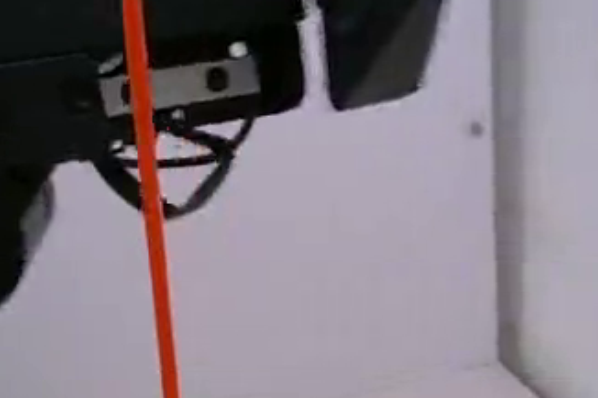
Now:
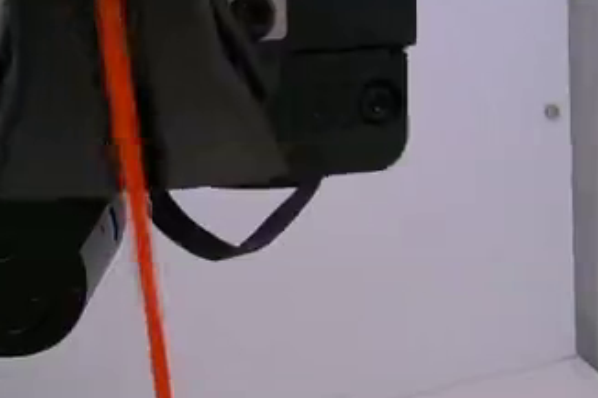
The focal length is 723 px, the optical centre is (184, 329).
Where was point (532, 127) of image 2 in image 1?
[455, 143]
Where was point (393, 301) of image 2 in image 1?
[326, 306]
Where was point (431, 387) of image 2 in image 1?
[362, 391]
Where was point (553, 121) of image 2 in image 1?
[475, 138]
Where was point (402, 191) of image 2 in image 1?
[335, 200]
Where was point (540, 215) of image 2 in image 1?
[464, 227]
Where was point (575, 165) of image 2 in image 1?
[497, 181]
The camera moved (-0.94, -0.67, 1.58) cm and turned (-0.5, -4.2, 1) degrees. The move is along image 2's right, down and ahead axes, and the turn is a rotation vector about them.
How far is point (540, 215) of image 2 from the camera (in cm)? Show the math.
In image 1: (464, 227)
Lens distortion: small
With the camera's turn undone = (464, 227) rotated by (0.5, 4.2, -1) degrees = (525, 212)
Shift in x = 525 - 540 = -15 px
Pixels from centre = 525 - 184 = 341 px
Depth = (focal length * move right - pixels from centre * move ahead) / shift = (723 * (-0.94) - 341 * 1.58) / (-15) = (-679.62 - 538.78) / (-15) = -1218.4 / (-15) = 81.2 cm
